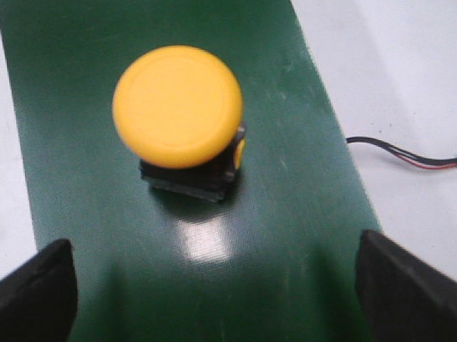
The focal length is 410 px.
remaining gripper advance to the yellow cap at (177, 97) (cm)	1.9
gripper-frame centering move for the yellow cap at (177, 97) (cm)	1.3 to the left and 4.5 up
